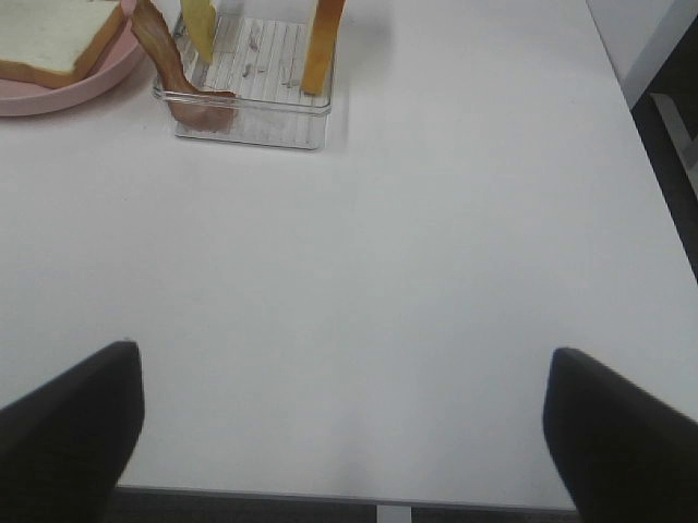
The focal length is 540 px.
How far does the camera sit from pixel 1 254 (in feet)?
1.205

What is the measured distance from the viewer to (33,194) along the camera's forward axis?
15.61 inches

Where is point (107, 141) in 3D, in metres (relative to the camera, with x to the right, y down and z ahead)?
(-0.190, -0.079, 0.432)

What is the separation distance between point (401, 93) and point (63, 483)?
1.491ft

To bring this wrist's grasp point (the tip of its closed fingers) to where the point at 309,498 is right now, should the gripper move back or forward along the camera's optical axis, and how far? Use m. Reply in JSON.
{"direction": "forward", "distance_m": 0.182}

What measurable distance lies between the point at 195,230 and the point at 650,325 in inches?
12.92

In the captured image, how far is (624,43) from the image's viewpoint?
0.543 meters

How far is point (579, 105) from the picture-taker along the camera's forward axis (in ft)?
1.676

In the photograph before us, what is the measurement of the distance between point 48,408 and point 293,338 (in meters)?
0.271

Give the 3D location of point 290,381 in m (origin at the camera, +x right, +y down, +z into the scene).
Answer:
(-0.036, 0.087, 0.337)

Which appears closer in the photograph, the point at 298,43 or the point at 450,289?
the point at 450,289

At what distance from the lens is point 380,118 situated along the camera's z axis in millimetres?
476

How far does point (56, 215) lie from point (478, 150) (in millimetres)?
331

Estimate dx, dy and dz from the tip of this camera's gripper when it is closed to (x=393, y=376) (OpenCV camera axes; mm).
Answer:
(28, 54, 225)

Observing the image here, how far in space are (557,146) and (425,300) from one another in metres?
0.203

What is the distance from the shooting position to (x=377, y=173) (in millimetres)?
440

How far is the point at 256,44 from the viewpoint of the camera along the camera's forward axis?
516mm

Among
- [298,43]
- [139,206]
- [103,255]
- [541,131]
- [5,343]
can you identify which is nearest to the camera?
[5,343]

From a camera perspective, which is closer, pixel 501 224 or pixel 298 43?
pixel 501 224

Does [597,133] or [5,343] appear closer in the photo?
[5,343]

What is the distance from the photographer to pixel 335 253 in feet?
1.290

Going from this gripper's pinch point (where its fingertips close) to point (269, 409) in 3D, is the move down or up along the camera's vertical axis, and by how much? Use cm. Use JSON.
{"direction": "down", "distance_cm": 6.9}

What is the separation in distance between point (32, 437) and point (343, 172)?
0.370 meters

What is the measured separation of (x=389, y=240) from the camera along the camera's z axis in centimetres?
40.5

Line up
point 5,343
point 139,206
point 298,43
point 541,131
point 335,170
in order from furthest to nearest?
point 298,43 > point 541,131 > point 335,170 > point 139,206 > point 5,343

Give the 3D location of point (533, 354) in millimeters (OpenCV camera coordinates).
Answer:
(122, 75, 364)

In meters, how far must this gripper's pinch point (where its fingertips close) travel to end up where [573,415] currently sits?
0.046
